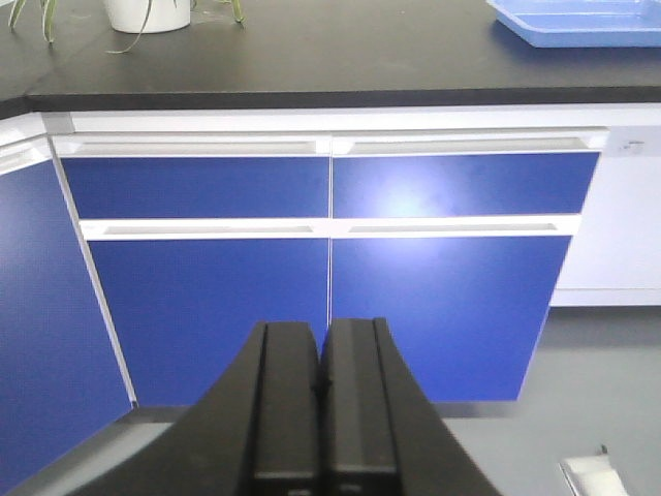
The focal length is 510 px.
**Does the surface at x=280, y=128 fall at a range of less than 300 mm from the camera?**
No.

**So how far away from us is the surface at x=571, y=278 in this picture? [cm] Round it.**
125

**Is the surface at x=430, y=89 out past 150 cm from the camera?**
No.

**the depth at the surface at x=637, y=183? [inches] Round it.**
44

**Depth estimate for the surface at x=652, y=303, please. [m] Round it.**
1.30

